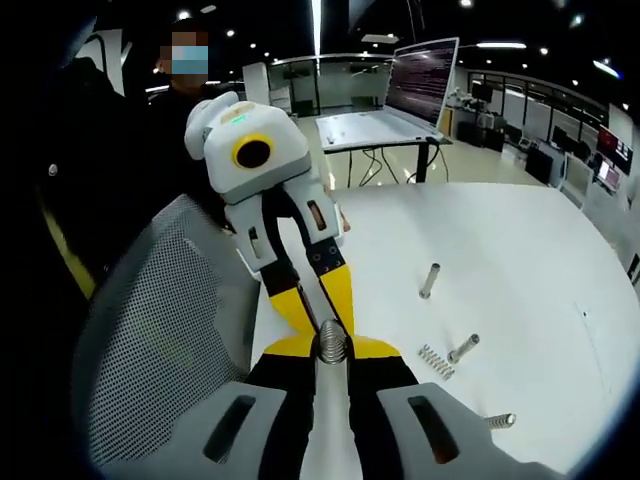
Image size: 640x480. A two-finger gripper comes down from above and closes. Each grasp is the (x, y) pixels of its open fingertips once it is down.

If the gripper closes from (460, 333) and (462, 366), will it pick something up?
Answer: Yes

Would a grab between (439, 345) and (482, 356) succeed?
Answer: Yes

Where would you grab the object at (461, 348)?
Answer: [[445, 356], [477, 344]]

